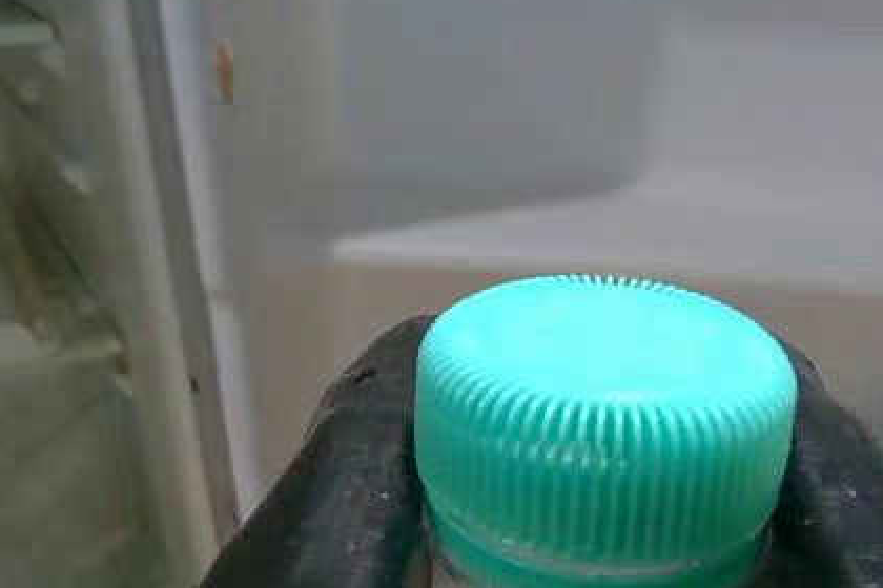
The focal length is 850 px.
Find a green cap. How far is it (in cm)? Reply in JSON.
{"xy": [602, 418], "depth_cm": 6.0}
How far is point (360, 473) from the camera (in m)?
0.064
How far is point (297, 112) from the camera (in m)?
0.280
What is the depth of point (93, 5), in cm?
32.7
